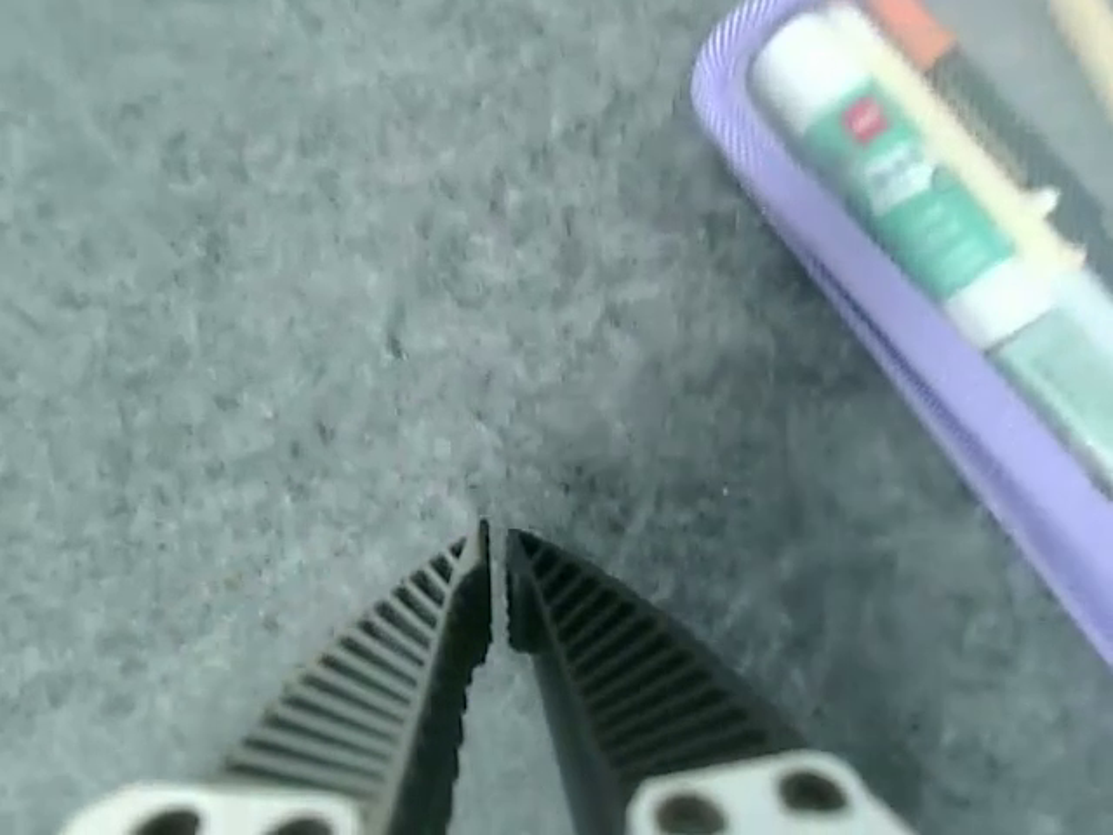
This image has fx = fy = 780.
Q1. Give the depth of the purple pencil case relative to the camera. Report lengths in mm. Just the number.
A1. 150

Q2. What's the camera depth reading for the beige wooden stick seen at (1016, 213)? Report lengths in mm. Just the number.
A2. 164

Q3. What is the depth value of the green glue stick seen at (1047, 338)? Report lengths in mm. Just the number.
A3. 159

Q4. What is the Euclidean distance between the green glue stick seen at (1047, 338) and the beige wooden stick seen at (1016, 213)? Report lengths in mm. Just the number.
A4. 27

